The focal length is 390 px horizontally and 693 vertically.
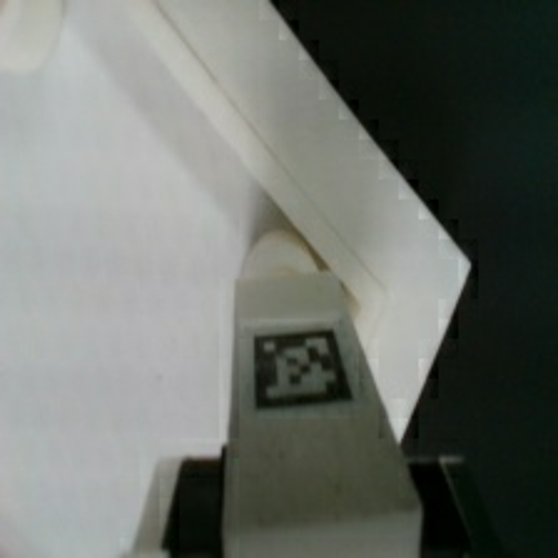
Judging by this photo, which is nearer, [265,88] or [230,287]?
[265,88]

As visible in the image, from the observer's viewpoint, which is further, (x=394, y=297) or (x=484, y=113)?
(x=484, y=113)

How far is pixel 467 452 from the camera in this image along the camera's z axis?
0.17 m

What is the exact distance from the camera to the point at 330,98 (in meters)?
0.12

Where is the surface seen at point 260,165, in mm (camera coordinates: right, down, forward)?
(-7, -19, 123)

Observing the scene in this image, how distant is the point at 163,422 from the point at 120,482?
0.073 feet

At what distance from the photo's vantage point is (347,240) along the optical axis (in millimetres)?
127

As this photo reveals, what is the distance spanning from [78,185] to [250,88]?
72mm

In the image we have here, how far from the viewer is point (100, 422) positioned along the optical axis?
0.513 feet

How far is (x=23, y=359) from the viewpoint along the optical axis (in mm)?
153

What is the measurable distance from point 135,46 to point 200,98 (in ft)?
0.12

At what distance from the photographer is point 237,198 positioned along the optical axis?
0.15m

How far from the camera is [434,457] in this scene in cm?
16.6

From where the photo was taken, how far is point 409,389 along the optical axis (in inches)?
5.23

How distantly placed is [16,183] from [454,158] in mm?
165

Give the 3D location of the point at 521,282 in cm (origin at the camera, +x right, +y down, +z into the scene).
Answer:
(9.6, 0.2, 16.0)

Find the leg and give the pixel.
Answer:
(305, 369)

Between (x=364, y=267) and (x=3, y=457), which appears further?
(x=3, y=457)
